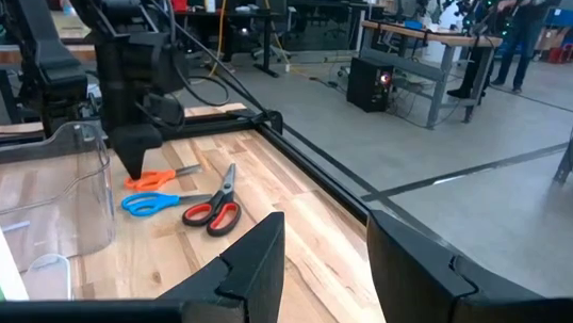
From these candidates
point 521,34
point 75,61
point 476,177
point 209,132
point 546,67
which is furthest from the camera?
point 546,67

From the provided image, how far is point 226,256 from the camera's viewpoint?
7.5 centimetres

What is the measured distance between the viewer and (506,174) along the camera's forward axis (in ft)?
8.41

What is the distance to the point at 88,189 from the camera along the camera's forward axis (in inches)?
15.29

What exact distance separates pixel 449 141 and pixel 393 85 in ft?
2.75

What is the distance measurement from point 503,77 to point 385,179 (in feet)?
10.91

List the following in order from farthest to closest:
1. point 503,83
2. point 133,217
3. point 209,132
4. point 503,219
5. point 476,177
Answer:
1. point 503,83
2. point 476,177
3. point 503,219
4. point 209,132
5. point 133,217

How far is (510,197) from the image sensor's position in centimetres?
226.3

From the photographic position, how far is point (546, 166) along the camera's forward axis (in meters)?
2.72

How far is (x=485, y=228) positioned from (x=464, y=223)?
0.363 ft

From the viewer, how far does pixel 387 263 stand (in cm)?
8.8

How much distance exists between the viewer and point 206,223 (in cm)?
47.0

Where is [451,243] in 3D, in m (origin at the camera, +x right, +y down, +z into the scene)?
(0.883, 0.440, 1.809)

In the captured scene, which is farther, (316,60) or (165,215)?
(316,60)

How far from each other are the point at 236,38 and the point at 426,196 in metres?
3.66

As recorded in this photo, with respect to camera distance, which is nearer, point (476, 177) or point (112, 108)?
point (112, 108)

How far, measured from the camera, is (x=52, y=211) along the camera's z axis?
46.6 centimetres

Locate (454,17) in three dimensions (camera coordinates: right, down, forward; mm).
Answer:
(1597, -1366, 3264)

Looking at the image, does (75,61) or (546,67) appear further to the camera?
(546,67)

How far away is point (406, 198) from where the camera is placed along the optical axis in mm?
2192

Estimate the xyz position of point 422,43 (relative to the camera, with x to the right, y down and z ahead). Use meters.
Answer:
(1.376, -1.194, 3.487)

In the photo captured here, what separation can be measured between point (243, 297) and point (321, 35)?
5.67 metres

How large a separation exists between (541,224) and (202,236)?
2294mm
